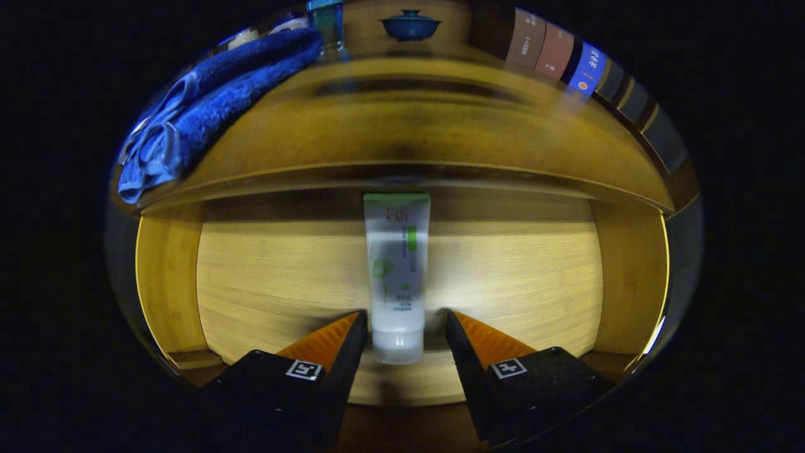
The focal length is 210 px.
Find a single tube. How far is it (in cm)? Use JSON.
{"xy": [397, 264], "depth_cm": 13.8}
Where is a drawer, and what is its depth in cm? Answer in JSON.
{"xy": [251, 277], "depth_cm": 15.2}
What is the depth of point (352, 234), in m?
0.165
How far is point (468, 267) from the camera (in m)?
0.160
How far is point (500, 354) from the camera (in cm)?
7.7
